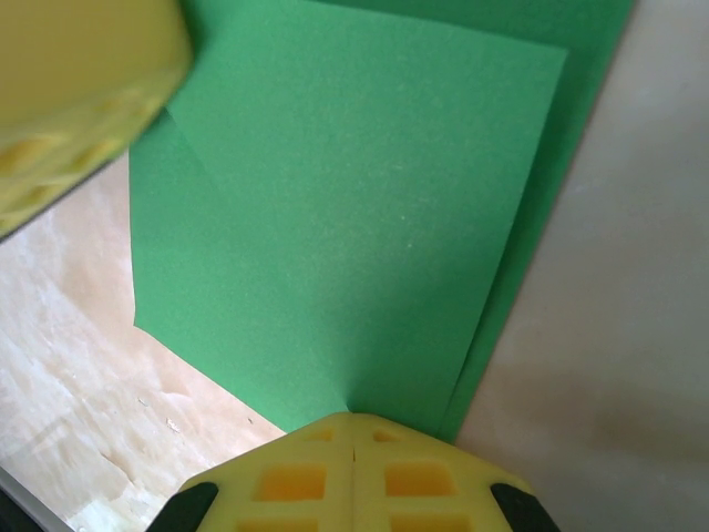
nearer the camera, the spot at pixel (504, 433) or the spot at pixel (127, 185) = The spot at pixel (504, 433)
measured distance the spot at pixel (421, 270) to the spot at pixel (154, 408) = 12 centimetres
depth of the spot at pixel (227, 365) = 11 centimetres
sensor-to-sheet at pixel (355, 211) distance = 7 centimetres
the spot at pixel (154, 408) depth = 14 centimetres
